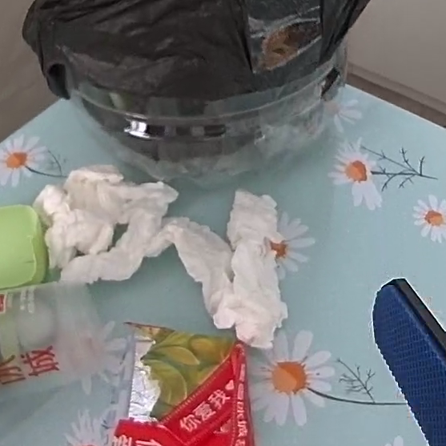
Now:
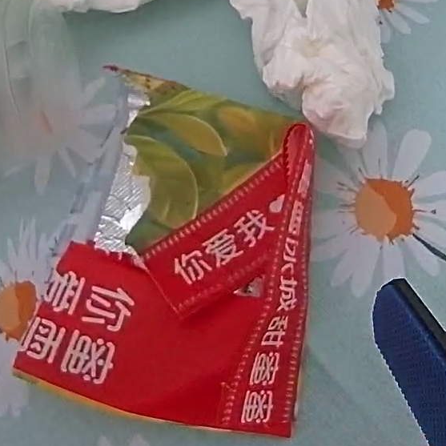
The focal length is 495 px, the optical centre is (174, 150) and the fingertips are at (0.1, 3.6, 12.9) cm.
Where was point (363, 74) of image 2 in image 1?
[268, 313]
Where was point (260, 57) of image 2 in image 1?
[209, 307]
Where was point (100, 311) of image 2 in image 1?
out of view
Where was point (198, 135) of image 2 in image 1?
[183, 356]
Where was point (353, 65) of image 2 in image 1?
[262, 308]
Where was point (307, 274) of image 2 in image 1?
[251, 417]
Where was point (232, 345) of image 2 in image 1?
out of view
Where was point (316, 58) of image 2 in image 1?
[241, 308]
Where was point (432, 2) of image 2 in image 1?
[311, 245]
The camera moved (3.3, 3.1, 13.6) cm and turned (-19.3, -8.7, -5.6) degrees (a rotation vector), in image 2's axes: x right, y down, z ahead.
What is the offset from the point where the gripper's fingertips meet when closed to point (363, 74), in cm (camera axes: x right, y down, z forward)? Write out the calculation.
Same point in image 1: (268, 313)
Lens distortion: too large to triangulate
Depth ≈ 14.7 cm
Right of the camera ≈ 6.0 cm
Down from the camera ≈ -2.4 cm
Offset = (right, down, depth) - fingertips = (6.0, -2.4, 14.7) - (0.1, 3.6, 12.9) = (5.9, -6.0, 1.8) cm
Between the fingers? no
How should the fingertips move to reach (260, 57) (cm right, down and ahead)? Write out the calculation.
Same point in image 1: (209, 307)
Lens distortion: too large to triangulate
Depth ≈ 17.2 cm
Right of the camera = (x - centre x) × depth / focal length = (260 - 174) × 17.2 / 495 = 3.0 cm
Down from the camera = (y - centre y) × depth / focal length = (57 - 150) × 17.2 / 495 = -3.2 cm
Offset = (right, down, depth) - fingertips = (3.0, -3.2, 17.2) - (0.1, 3.6, 12.9) = (2.9, -6.8, 4.3) cm
Between the fingers? no
